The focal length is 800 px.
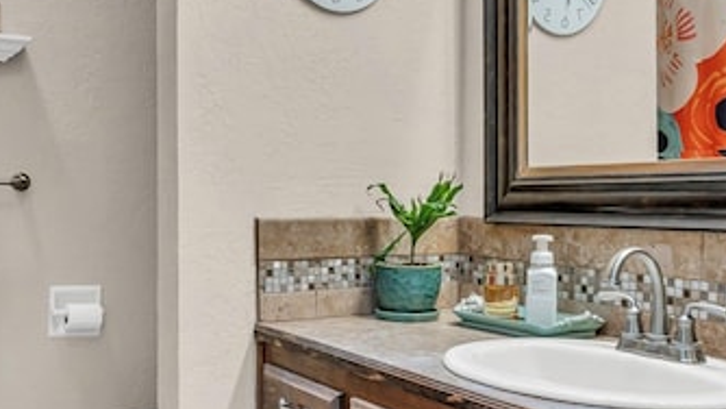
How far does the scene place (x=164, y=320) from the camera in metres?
1.73

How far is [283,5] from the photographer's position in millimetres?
1765

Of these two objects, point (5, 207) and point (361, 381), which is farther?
point (5, 207)

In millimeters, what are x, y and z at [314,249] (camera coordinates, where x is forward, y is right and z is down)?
(1774, -110, 99)

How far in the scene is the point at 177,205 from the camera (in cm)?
165

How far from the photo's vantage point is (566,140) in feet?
5.64

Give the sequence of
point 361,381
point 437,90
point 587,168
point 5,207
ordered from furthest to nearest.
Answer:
point 5,207 → point 437,90 → point 587,168 → point 361,381

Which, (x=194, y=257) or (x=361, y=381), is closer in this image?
(x=361, y=381)

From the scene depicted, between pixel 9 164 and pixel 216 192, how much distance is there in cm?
108

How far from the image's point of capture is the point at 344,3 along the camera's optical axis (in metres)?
1.82

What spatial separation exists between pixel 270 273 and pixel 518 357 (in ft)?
1.87

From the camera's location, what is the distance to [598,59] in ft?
5.43

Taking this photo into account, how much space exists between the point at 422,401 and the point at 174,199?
2.35ft

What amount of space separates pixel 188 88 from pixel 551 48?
80cm

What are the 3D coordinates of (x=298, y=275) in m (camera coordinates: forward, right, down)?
(1.76, -0.14, 0.16)

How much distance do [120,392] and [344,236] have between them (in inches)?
49.1

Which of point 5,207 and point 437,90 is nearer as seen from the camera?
point 437,90

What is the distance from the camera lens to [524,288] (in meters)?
1.74

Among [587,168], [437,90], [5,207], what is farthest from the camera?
[5,207]

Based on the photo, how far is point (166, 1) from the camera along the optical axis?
1.69 meters

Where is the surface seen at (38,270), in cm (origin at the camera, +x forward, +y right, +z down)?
(248, -102, 21)

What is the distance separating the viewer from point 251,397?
1736mm

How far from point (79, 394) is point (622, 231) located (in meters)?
1.82
